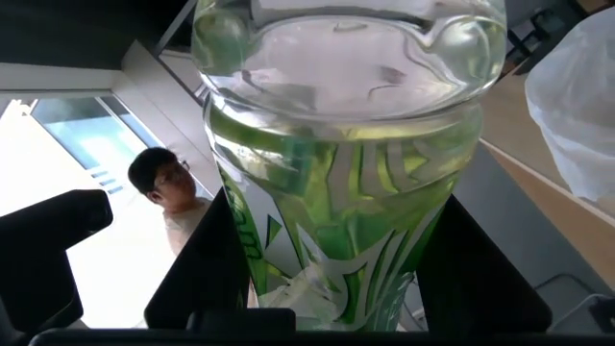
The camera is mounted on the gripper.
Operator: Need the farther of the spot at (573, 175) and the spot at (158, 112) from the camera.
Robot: the spot at (158, 112)
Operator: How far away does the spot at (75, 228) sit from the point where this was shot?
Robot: around 7.4 inches
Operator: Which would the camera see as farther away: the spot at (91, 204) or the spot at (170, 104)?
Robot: the spot at (170, 104)
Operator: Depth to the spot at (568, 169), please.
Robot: around 12.9 inches
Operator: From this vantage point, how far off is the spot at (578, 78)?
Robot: around 15.0 inches
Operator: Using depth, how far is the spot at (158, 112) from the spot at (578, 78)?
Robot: around 84.2 inches
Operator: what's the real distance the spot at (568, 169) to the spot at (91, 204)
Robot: around 17.0 inches
